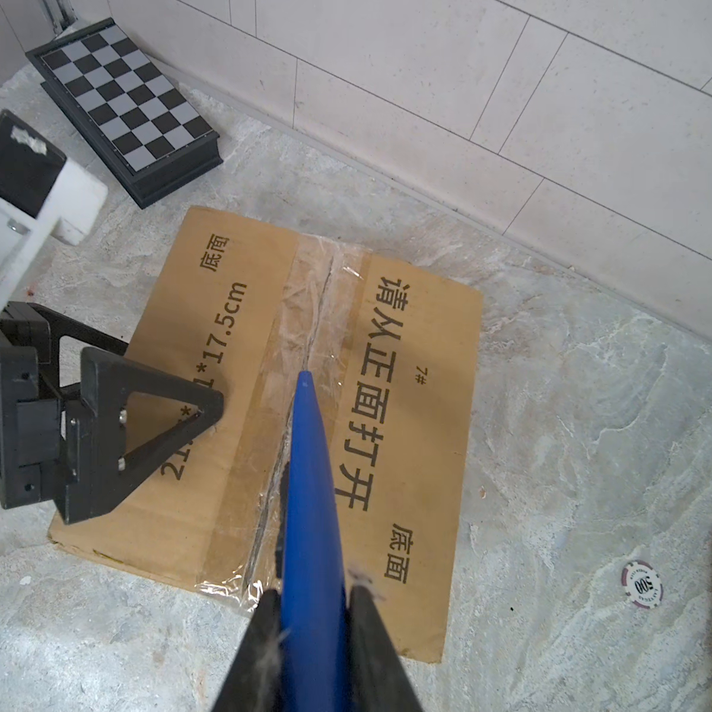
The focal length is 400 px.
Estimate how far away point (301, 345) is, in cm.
24.0
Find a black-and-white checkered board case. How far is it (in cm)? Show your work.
Position in the image: (135, 120)
Edges: (70, 36), (187, 181)
Apparent size = √((187 - 70)² + (181 - 36)²) = 186 px
True size ≈ 24.9 cm
Depth = focal length · true size / apparent size = 400 · 24.9 / 186 = 53.5 cm
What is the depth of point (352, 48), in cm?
46.5
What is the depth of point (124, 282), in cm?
46.2
